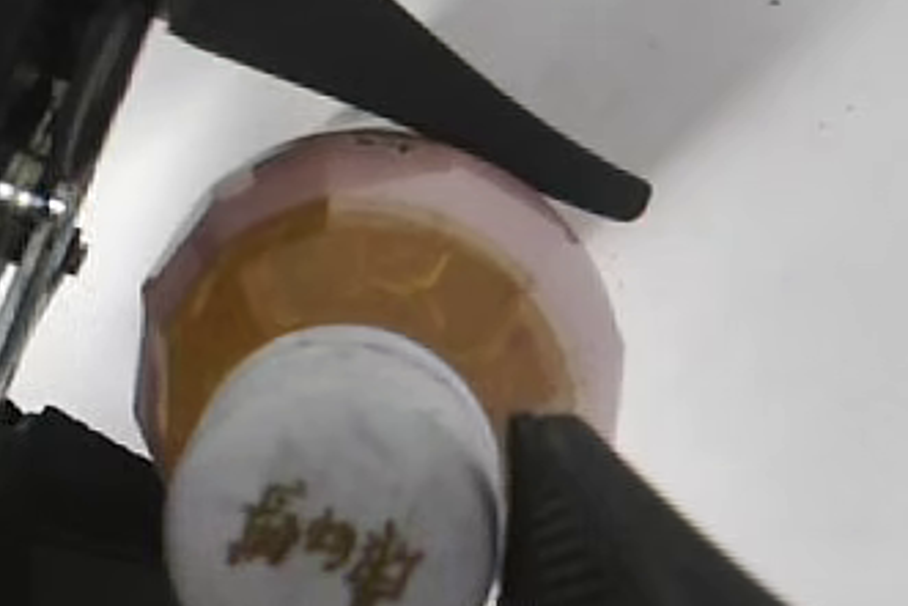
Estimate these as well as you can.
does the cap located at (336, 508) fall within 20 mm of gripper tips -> yep
